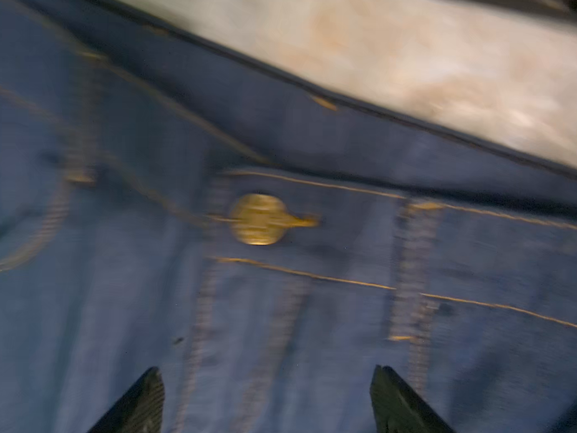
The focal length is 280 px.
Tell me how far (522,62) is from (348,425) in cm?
16.9

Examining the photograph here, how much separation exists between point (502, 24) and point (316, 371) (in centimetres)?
15.4

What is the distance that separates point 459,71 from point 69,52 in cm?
16.3

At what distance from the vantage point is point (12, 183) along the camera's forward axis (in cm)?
13.8

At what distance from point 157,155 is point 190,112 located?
0.025m

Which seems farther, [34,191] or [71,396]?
[71,396]

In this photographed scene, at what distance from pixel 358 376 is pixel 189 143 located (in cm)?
13.3

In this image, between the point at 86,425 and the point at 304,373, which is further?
the point at 86,425

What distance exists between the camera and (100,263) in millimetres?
146

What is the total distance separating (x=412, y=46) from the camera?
0.357ft

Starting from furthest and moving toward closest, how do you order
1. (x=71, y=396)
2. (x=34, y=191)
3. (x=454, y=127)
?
(x=71, y=396) → (x=34, y=191) → (x=454, y=127)

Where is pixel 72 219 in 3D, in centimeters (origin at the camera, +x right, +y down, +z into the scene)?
(-11.4, 0.1, 14.0)

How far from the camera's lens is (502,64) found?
0.107 meters

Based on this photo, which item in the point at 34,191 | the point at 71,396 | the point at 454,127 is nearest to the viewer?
the point at 454,127

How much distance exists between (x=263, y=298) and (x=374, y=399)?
0.207ft

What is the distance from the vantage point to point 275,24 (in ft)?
0.367

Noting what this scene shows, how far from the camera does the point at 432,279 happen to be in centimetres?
12.1

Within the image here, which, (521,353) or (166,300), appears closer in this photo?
(521,353)

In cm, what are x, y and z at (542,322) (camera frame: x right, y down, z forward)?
(10.0, 4.0, 11.9)

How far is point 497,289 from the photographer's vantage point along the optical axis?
117 millimetres

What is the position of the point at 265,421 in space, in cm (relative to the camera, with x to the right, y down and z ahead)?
(-1.3, 10.8, 15.5)

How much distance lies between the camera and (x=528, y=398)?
0.130 metres

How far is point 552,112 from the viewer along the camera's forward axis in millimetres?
109
